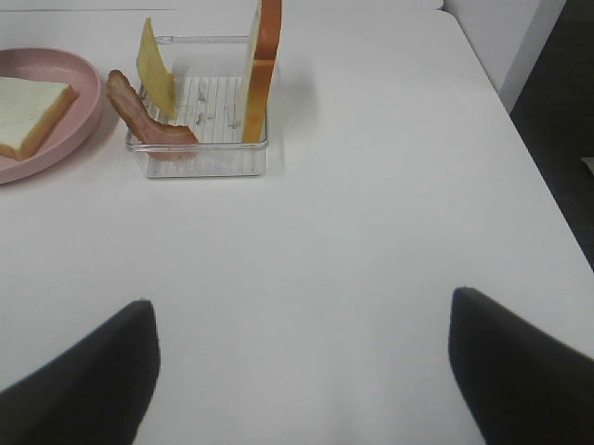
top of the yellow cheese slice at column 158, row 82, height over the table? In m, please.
0.070 meters
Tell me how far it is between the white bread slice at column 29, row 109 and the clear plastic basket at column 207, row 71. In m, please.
0.201 meters
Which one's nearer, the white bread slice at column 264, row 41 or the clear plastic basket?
The white bread slice
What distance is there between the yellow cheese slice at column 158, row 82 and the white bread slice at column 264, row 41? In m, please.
0.157 meters
